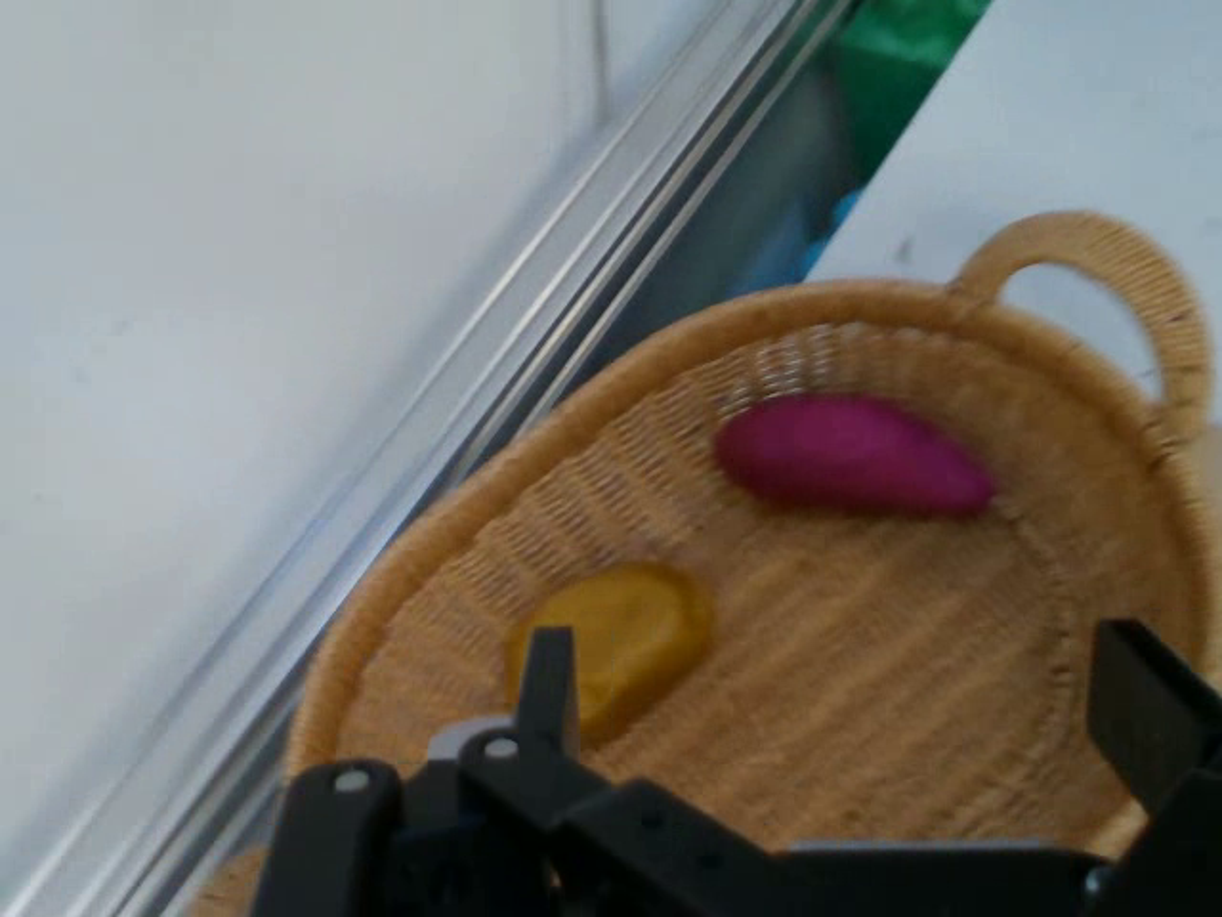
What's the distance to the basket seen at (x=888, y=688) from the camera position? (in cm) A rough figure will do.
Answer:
About 47 cm
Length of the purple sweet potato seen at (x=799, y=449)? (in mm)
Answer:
About 106 mm
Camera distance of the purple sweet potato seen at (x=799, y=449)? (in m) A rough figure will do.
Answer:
About 0.48 m
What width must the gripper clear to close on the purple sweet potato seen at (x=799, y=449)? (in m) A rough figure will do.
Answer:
About 0.05 m
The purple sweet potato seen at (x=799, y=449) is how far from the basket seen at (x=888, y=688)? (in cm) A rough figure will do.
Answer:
About 10 cm
